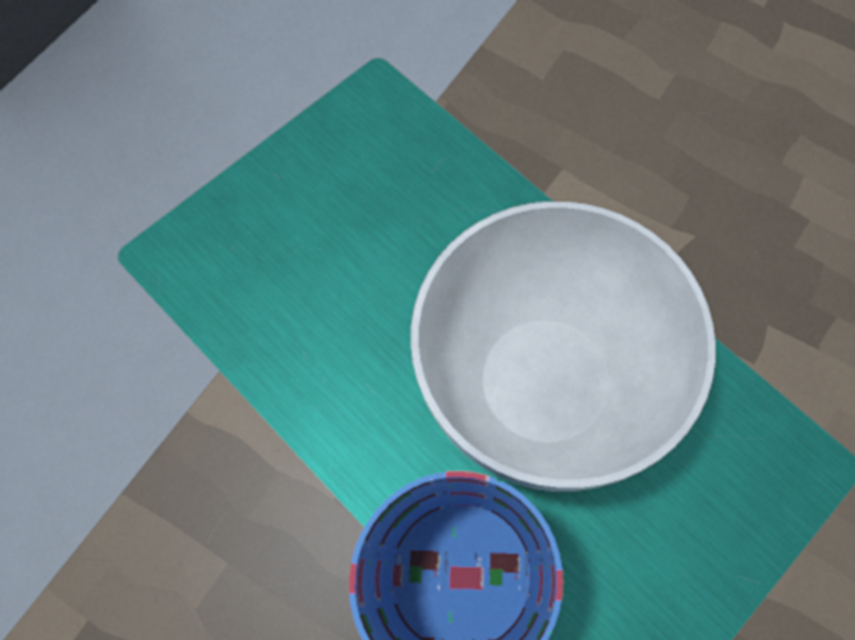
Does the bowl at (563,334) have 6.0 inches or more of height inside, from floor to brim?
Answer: no
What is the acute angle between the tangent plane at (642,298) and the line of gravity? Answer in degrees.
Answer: 21 degrees
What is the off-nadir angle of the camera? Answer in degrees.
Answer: 22 degrees
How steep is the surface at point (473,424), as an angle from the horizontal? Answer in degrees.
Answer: 53 degrees
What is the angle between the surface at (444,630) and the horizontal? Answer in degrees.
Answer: 0 degrees
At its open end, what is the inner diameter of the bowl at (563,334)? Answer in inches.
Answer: 6.6 inches
